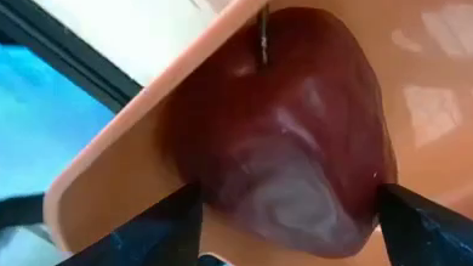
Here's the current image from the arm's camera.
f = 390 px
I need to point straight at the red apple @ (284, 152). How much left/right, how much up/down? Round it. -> Slide 1 cm to the left and 2 cm up.
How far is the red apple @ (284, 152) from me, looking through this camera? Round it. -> About 9 cm.
